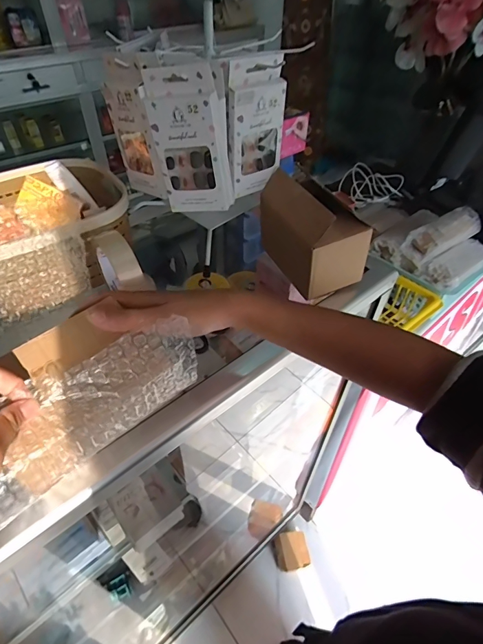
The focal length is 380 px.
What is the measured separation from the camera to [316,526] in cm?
124.3

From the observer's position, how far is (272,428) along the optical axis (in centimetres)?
145.1

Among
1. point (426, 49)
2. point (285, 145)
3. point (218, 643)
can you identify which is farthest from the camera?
point (218, 643)

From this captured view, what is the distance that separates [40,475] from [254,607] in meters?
1.115

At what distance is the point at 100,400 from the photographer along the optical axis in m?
0.285

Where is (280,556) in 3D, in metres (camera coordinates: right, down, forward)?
(0.118, 0.716, 1.170)

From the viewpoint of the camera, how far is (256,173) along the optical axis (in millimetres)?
473

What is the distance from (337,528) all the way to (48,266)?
118.5cm

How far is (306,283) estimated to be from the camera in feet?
1.504

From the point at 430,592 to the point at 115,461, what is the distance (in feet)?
3.793

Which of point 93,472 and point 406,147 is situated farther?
point 406,147

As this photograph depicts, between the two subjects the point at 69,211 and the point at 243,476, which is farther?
the point at 243,476

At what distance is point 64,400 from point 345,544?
1.208 metres

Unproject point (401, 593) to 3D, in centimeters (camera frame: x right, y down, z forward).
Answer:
(46.3, 78.5, 111.1)

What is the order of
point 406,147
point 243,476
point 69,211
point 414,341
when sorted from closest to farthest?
point 414,341 < point 69,211 < point 406,147 < point 243,476

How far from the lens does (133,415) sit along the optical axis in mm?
314

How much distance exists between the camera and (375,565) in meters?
1.152

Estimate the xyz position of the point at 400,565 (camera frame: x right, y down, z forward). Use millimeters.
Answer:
(463, 710, 1118)

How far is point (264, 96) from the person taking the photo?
413mm

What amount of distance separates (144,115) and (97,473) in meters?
0.352

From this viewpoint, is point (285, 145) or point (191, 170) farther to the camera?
point (285, 145)

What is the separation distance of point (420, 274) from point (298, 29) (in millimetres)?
2139

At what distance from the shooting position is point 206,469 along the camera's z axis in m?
1.346
